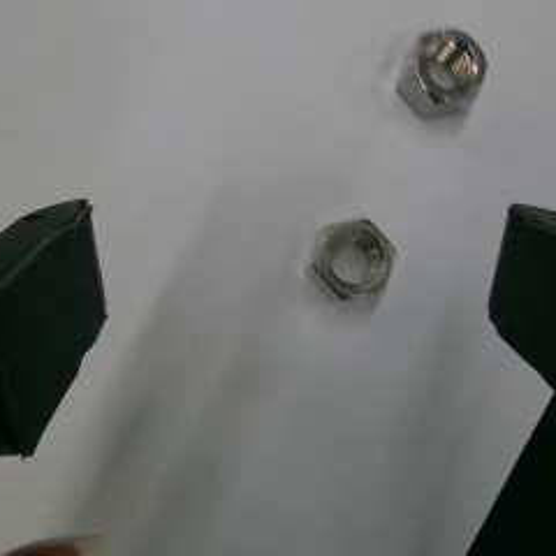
**Question:** In this image, is the nut @ (443, 72) narrower than 10 mm?
[a] Yes
[b] No
**Answer:** [b]

**Question:** Work out how far the nut @ (443, 72) is from the camera's viewpoint.
[a] 82 mm
[b] 148 mm
**Answer:** [b]

